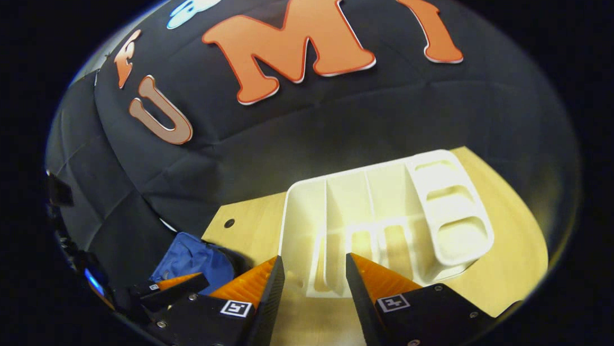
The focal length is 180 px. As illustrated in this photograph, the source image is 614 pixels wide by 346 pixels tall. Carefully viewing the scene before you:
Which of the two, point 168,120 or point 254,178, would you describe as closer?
point 168,120

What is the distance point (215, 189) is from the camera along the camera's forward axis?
64.7 cm

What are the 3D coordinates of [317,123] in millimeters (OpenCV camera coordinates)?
(27, -147, 462)

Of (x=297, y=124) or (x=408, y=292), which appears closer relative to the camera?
(x=408, y=292)

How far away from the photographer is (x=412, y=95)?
0.376m

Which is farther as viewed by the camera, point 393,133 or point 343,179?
point 393,133

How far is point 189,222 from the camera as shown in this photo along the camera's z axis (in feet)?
2.238

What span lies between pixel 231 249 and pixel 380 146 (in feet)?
1.959

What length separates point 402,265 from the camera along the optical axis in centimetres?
28.9

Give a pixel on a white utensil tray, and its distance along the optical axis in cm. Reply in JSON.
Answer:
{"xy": [384, 221], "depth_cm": 38.1}

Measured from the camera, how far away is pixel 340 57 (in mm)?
322

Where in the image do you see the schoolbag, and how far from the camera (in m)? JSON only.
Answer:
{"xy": [193, 259], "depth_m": 0.377}

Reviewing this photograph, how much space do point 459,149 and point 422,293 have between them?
65.8 centimetres

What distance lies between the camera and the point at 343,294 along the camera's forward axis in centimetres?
28.0

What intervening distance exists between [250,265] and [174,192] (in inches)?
19.94

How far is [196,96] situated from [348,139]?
45.7cm

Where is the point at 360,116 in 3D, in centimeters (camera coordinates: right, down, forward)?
(13.9, -16.8, 43.8)

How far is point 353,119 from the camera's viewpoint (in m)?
0.447

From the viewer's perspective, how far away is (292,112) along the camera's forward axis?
0.438 m
